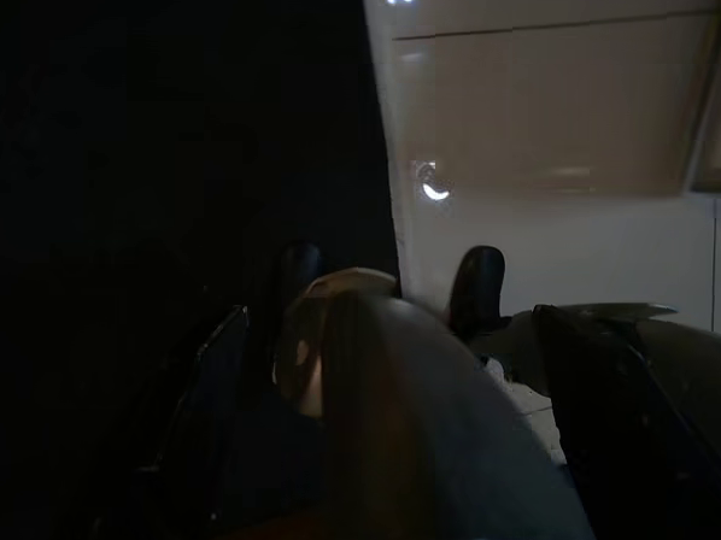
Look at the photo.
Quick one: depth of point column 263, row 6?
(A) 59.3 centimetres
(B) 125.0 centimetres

A

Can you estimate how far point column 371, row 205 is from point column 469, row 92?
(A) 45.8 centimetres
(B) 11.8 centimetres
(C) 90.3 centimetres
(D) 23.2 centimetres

D

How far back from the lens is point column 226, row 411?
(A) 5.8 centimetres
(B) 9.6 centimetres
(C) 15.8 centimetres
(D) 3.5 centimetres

B

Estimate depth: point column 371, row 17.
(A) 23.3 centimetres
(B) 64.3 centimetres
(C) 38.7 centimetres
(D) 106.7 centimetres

B

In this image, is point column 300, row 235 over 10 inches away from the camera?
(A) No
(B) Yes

B

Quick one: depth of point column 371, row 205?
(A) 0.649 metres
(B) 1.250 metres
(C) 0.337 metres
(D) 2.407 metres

A

